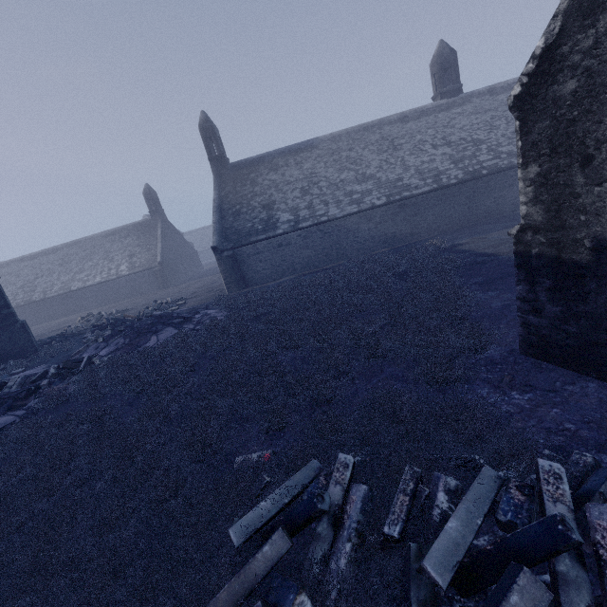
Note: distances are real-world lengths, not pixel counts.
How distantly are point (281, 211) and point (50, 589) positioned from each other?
19.9m

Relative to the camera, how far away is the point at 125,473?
4.82m

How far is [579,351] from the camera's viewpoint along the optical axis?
448 centimetres

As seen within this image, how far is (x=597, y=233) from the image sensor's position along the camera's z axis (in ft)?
12.5

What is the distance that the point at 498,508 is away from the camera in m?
2.78

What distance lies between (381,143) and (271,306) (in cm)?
1692

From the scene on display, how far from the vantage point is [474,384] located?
5.02 m

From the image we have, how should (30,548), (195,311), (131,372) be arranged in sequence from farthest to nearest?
(195,311)
(131,372)
(30,548)

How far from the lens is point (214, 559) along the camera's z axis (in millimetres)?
3086

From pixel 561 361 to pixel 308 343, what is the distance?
199 inches

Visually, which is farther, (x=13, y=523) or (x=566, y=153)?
(x=13, y=523)

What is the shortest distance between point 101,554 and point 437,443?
4.23m

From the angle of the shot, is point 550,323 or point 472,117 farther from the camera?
point 472,117

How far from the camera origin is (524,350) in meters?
5.34

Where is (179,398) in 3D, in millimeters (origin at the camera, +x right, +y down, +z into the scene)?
(-2906, 2238, 7125)

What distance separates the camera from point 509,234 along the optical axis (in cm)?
491

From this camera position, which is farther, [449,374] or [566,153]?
[449,374]

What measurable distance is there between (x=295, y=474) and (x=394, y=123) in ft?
87.8

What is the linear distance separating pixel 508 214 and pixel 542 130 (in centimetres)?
1903

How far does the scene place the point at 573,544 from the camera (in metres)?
2.12

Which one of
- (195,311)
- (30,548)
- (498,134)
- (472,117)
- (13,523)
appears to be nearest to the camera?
(30,548)

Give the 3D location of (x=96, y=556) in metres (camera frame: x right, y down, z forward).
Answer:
(-2.25, 2.74, 3.29)

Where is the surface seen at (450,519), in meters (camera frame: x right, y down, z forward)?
(1.29, 1.91, 2.68)
